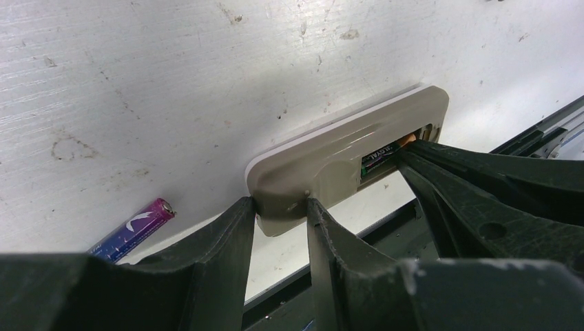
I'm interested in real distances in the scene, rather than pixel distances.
- How far is the point at (46, 233) from the point at (195, 15)? Tell me briefly.
- About 97 mm, straight-line.
- How far is the point at (494, 90) from the point at (469, 165)? Tell me briefly.
- About 150 mm, straight-line.
- How far is the point at (119, 71) from the point at (392, 108)? Tell me briefly.
- About 128 mm, straight-line.
- In this image, which is closer: the point at (392, 108) or the point at (46, 233)? Answer in a sentence.
- The point at (46, 233) is nearer the lens.
- Work out how far the point at (195, 15) is from the camera's viewpoint. Tell me briefly.
- 101 mm.
- Please tell me the depth of the point at (494, 90) as seen from the camera. Answer in a sentence.
- I'd estimate 244 mm.
